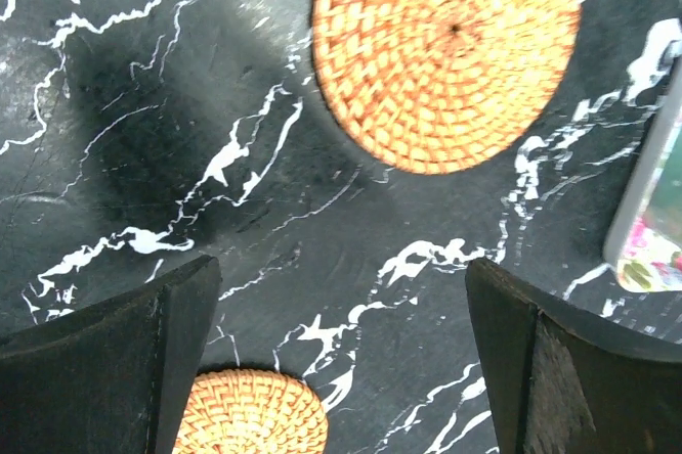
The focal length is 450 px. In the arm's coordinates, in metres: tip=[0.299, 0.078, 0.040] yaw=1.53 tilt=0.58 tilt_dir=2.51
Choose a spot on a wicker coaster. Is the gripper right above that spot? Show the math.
Wicker coaster: pixel (444, 35)
Spot straight below the gripper: (316, 229)
Error right in the picture ~ 0.049 m
Error up in the picture ~ 0.071 m
Picture right, in the arm's axes = (cos(yaw), sin(yaw)) = (cos(1.53), sin(1.53)) = (0.041, 0.999)
Picture up, in the arm's axes = (-sin(yaw), cos(yaw)) = (-0.999, 0.041)
Move = error right * picture right + error up * picture up = 0.049 * (0.041, 0.999) + 0.071 * (-0.999, 0.041) = (-0.069, 0.052) m
Goal = tip + move = (0.299, 0.078) + (-0.069, 0.052) = (0.230, 0.130) m
Distance to move = sqrt((-0.069)**2 + 0.052**2) = 0.086 m
Lined up (within 0.02 m)? 0.086 >= 0.02, so no
